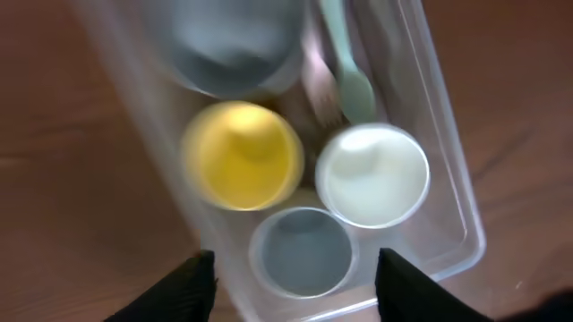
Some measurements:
For alignment with the yellow cup, is a rightward move of the end effector required? Answer in JSON.
=> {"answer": false}
Along the viewing direction, how far away is the pale green utensil in inches? Answer in JSON.
=> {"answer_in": 11.2}
Do you know how far the fingertips are from the container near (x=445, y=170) in inches? Answer in JSON.
=> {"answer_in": 10.7}
Quick one: lateral offset from the jaws to the pale green utensil in inches? Answer in JSON. Count right as positive.
=> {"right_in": 2.2}
Approach-axis distance from fingertips to the yellow cup, please. (Unit: inches) Answer in JSON.
=> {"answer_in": 6.0}
In the wrist-mounted camera's picture, how far above or below the tool's aim does the pale green utensil appear in inches? Answer in JSON. Count down as positive.
=> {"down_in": -1.6}
